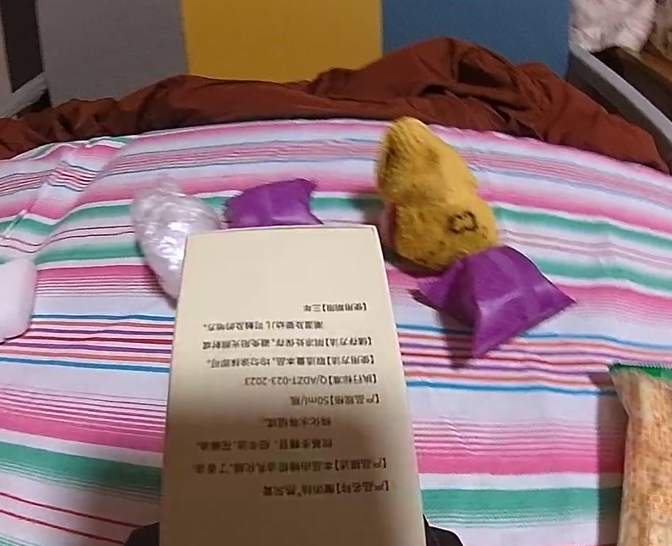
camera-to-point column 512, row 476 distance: 14.5 centimeters
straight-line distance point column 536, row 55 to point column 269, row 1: 50.3 centimeters
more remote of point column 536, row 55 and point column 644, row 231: point column 536, row 55
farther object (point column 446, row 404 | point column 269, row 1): point column 269, row 1
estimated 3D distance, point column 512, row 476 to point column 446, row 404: 4.0 centimeters
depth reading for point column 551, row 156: 32.6 centimeters
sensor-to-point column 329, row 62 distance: 78.0 centimeters
